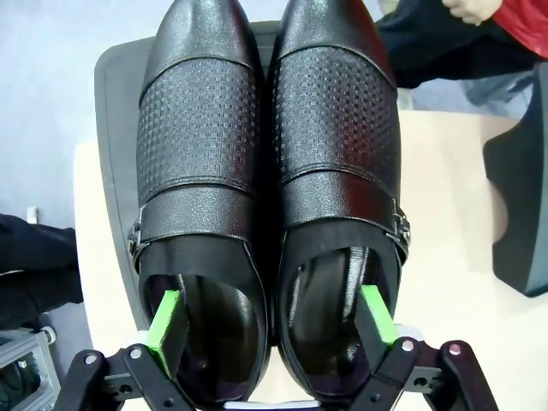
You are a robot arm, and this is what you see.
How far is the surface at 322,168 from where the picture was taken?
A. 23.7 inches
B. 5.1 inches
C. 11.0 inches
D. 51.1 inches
B
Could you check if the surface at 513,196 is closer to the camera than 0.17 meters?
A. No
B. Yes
A
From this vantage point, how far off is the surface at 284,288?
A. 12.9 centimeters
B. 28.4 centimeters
A
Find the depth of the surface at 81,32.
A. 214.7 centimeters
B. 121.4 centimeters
B
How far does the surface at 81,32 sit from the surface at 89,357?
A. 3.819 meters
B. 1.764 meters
B
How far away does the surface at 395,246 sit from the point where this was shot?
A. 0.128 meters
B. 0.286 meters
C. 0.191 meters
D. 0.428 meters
A
